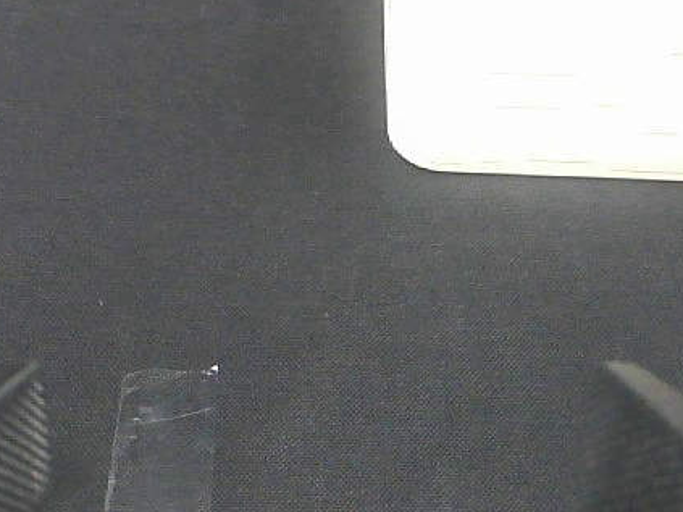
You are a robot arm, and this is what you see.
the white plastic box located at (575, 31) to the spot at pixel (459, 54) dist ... 54 millimetres
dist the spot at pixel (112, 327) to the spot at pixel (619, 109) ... 282 millimetres
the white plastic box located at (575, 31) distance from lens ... 376 millimetres
